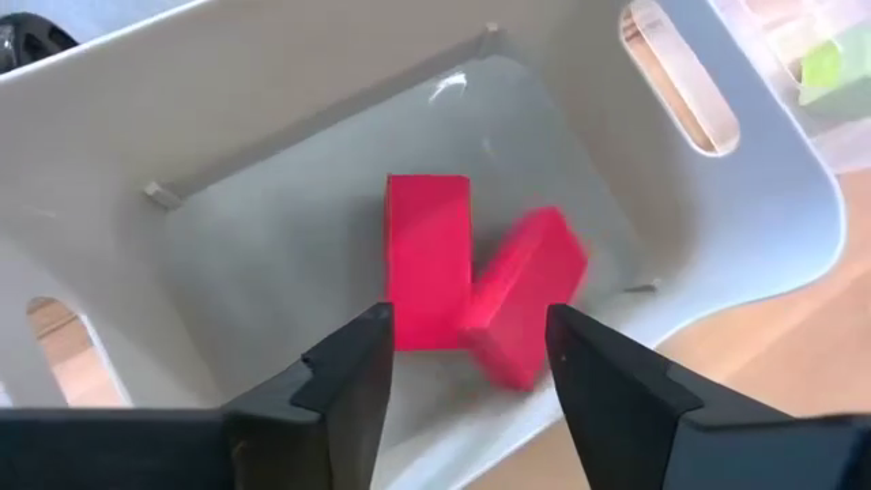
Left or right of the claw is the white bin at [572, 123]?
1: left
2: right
2: right
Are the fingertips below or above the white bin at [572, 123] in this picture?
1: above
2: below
2: below
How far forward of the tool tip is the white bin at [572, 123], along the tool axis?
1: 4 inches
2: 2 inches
1: 4 inches
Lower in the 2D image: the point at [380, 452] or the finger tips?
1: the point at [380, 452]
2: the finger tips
1: the point at [380, 452]
